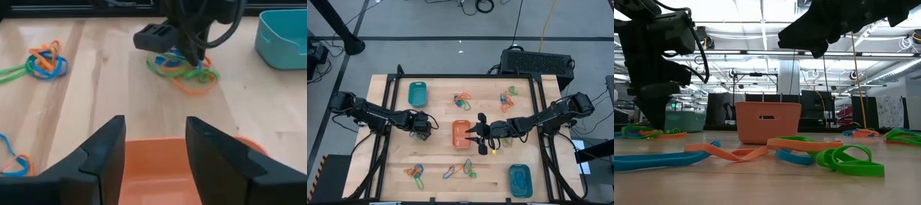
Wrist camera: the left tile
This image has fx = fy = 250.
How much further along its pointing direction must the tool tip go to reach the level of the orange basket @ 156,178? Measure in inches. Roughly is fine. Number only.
4
